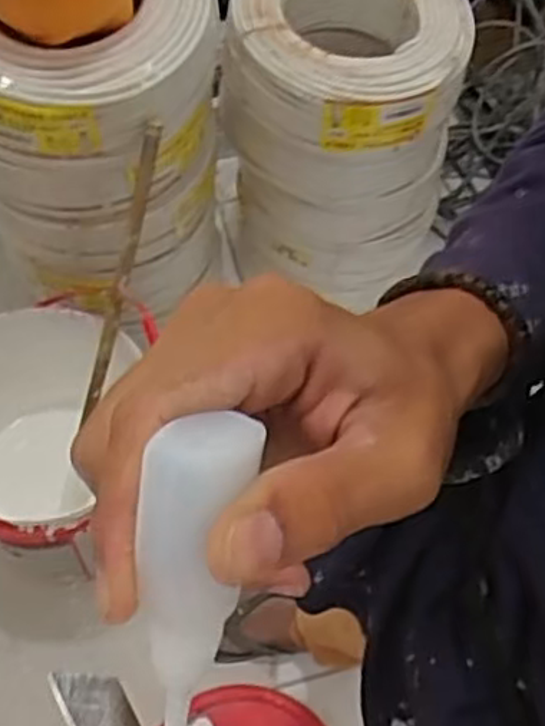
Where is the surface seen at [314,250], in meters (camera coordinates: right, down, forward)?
(0.072, -0.193, 1.512)

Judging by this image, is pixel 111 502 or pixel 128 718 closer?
pixel 111 502

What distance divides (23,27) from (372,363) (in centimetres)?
95.2

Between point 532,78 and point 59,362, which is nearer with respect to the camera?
point 59,362

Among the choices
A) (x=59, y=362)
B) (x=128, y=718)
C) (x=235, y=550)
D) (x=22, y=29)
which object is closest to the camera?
(x=235, y=550)

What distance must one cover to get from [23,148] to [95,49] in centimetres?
15.6

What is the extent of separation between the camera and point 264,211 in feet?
4.834

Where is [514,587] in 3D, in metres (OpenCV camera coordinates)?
(0.105, 0.098, 0.388)

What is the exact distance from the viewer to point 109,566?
0.196 meters

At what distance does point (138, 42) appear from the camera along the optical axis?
1030mm

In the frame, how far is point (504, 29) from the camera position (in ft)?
5.800

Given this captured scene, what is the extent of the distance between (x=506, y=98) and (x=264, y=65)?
0.827m

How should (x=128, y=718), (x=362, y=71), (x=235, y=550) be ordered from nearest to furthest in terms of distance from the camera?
1. (x=235, y=550)
2. (x=128, y=718)
3. (x=362, y=71)

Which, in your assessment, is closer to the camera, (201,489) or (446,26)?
(201,489)

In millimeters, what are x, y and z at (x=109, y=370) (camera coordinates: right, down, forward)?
(-227, 11, 1232)

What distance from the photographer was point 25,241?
1331 mm

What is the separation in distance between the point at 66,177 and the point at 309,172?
365 mm

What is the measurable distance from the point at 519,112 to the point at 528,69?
10.6 cm

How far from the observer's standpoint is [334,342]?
0.223m

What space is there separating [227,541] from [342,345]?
6.2 cm

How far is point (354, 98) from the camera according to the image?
1.148m

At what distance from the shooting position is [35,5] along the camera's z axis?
3.265ft

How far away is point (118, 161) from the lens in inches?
45.42
